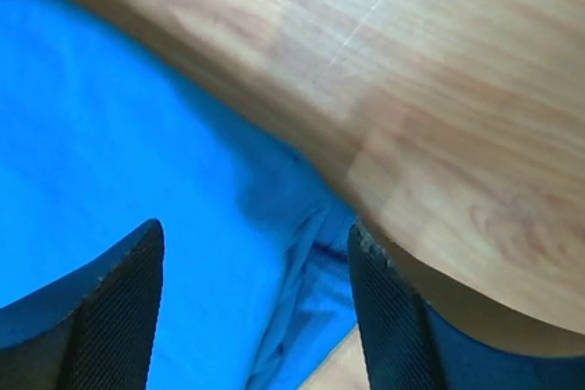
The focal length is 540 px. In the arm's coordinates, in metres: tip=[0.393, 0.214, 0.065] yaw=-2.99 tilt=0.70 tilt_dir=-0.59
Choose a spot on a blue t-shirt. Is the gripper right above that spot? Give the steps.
Blue t-shirt: pixel (71, 165)
Going straight down, the gripper lands at: (293, 204)
Error right in the picture ≈ -0.108 m
Error up in the picture ≈ -0.014 m, ignoring height (the point only appears above the landing spot because of the viewpoint)
Picture right, in the arm's axes = (cos(yaw), sin(yaw)) = (cos(-2.99), sin(-2.99)) = (-0.989, -0.151)
Picture up, in the arm's axes = (-sin(yaw), cos(yaw)) = (0.151, -0.989)
Move = error right × picture right + error up × picture up = -0.108 × (-0.989, -0.151) + (-0.014) × (0.151, -0.989) = (0.105, 0.030) m
Target = tip + move = (0.393, 0.214) + (0.105, 0.030) = (0.498, 0.244) m
Length of the move = √(0.105² + 0.030²) = 0.109 m
Lined up (within 0.02 m)? 0.109 ≥ 0.02, so no
